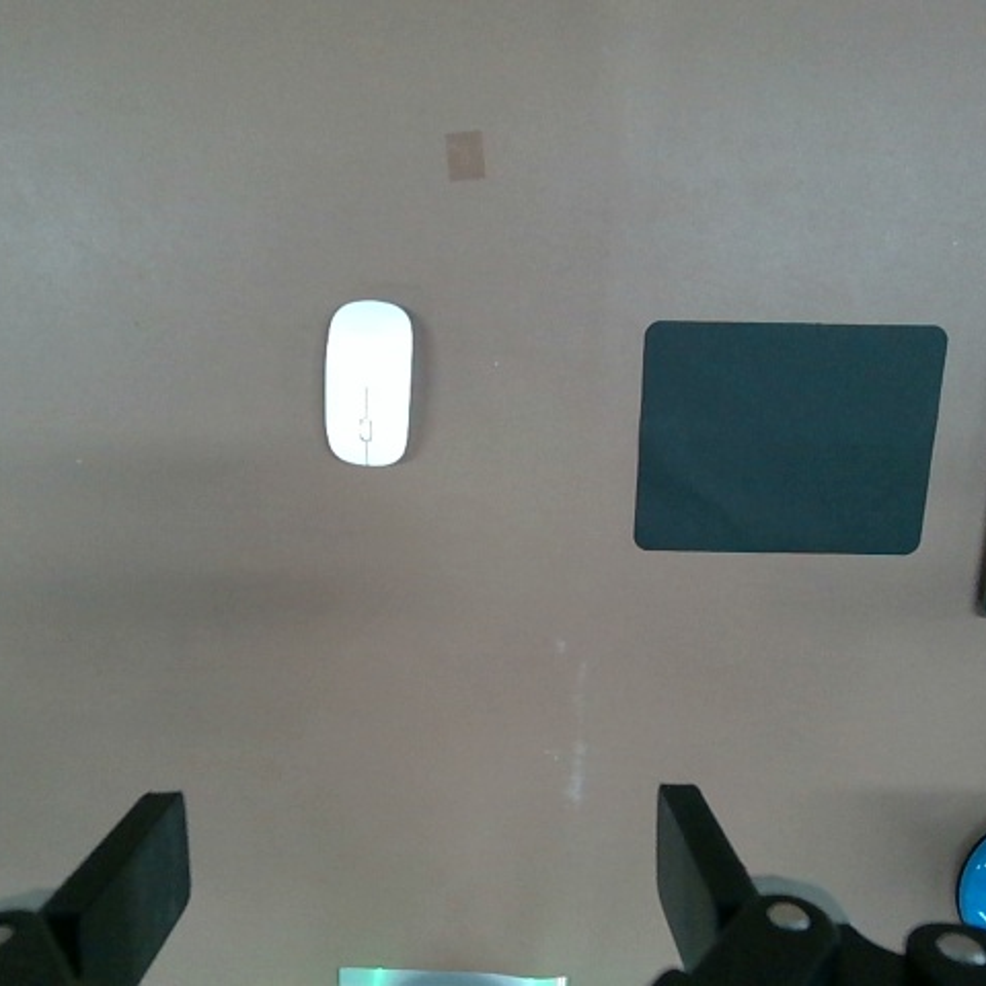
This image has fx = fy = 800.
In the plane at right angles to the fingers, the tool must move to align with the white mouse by 0.064 meters to the left and 0.129 meters up.
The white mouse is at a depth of 0.540 meters.
